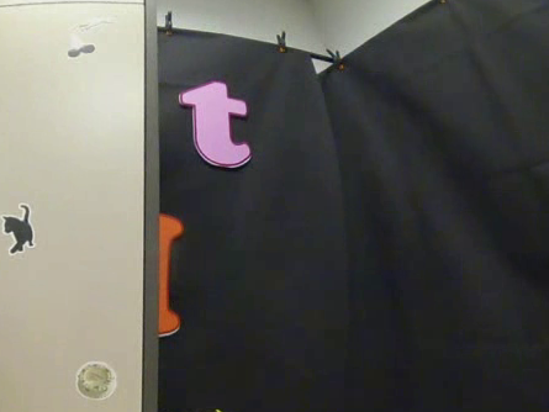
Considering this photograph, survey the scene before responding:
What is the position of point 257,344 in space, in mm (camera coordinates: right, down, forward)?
(-29, 396, 959)

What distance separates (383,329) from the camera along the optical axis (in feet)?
3.261

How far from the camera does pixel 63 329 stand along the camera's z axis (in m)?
0.345

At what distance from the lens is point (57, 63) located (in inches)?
16.56

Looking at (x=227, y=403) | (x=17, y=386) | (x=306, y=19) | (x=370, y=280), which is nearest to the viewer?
(x=17, y=386)

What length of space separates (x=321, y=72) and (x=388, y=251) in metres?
0.751

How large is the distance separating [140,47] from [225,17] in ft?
3.970

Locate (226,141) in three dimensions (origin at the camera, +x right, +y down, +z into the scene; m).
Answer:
(-0.124, -0.203, 1.086)

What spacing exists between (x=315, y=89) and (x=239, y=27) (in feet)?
1.658

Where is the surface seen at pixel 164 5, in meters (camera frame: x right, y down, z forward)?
(-0.351, -0.954, 1.405)

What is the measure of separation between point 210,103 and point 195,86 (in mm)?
77

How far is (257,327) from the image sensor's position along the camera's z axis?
0.971m

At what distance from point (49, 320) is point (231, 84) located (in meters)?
1.000

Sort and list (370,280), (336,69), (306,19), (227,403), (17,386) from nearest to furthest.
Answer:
1. (17,386)
2. (227,403)
3. (370,280)
4. (336,69)
5. (306,19)

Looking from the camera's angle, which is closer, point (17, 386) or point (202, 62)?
point (17, 386)

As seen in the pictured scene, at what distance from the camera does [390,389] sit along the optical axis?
0.909 meters

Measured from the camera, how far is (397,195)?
1.055 metres

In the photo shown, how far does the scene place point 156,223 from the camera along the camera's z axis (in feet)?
1.353

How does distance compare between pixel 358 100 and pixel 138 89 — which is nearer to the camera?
pixel 138 89

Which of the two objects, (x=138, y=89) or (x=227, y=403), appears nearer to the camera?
(x=138, y=89)

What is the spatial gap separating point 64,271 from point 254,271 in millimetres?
680

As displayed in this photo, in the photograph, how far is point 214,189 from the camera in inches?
40.61

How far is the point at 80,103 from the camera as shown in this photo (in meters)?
0.417
